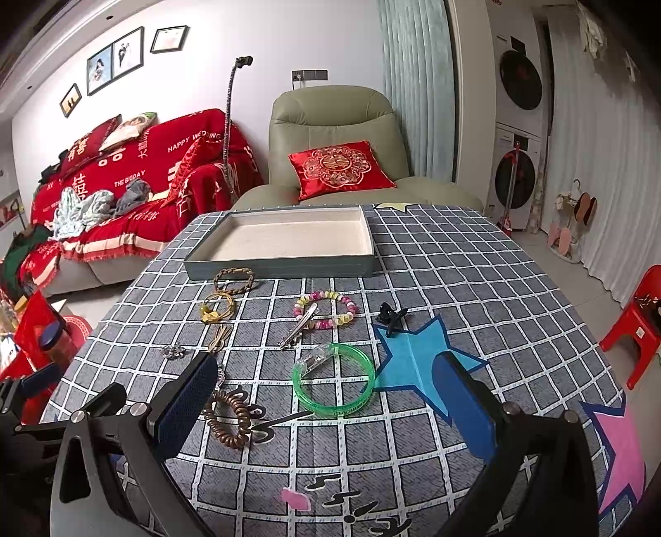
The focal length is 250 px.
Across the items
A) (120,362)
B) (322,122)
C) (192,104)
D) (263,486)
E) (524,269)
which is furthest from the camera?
(192,104)

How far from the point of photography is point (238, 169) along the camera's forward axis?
1305mm

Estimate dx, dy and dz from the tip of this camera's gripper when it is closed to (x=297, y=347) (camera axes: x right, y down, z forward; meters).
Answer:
(-0.029, 0.032, 0.133)

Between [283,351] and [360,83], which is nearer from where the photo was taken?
[283,351]

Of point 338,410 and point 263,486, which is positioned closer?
point 263,486

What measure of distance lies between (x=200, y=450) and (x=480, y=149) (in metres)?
1.592

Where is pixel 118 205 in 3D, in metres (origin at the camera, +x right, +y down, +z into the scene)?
(-1.363, -0.512, 1.220)

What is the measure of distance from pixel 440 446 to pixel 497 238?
45.7 cm

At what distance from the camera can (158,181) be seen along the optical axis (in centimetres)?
136.7

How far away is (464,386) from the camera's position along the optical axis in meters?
0.075

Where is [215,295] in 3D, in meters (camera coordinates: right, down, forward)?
(-0.148, 0.018, 0.325)

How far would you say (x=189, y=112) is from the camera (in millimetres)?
1407

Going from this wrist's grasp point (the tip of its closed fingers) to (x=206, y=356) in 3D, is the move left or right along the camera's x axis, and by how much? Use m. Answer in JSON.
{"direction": "left", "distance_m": 0.052}

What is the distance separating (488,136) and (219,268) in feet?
4.902

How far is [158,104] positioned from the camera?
51.65 inches

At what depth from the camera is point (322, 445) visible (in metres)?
0.174

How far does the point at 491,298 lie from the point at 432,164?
1.148 m

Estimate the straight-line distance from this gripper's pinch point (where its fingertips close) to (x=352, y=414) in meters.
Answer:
0.104

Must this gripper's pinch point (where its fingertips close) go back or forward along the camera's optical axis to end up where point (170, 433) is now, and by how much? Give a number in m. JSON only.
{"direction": "back", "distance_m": 0.069}

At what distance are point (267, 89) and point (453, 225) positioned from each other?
1719 millimetres

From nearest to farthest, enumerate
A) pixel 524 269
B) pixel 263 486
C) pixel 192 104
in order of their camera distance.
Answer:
pixel 263 486
pixel 524 269
pixel 192 104

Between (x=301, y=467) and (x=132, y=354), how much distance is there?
0.252 metres

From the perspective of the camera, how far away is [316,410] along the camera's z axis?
0.196 metres

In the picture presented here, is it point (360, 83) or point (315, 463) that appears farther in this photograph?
point (360, 83)

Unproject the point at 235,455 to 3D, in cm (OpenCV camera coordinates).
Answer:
(-7.3, 14.2, 16.4)

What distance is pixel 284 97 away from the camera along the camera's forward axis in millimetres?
1186

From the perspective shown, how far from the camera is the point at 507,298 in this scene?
0.297 meters
